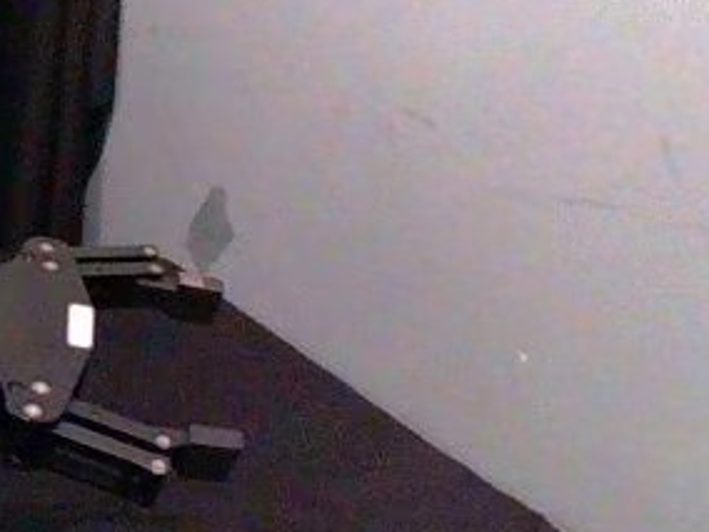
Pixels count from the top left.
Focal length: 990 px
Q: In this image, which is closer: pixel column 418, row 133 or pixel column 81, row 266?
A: Pixel column 81, row 266.
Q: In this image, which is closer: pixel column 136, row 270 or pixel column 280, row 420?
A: Pixel column 136, row 270.
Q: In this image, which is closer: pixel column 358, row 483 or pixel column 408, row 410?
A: Pixel column 358, row 483.
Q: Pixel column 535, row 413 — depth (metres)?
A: Approx. 0.55 meters.
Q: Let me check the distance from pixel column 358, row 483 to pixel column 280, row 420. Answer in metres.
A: Approx. 0.08 meters.
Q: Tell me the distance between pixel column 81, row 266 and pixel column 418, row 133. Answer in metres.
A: Approx. 0.30 meters.
